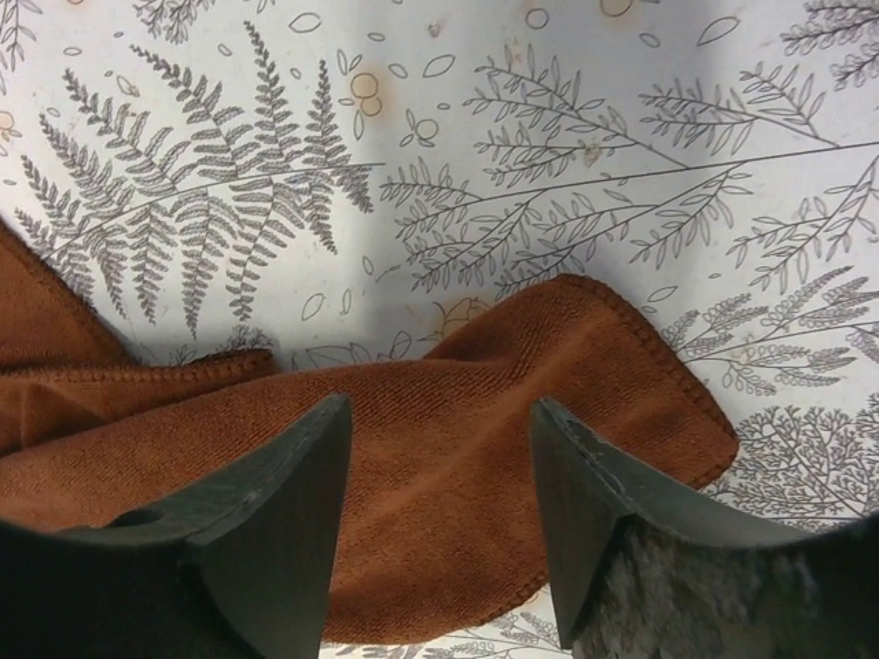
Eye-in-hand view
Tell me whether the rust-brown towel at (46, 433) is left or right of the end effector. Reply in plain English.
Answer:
To grasp the rust-brown towel at (46, 433), the jaws have to slide left.
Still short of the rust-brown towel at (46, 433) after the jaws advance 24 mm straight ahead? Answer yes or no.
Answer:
yes
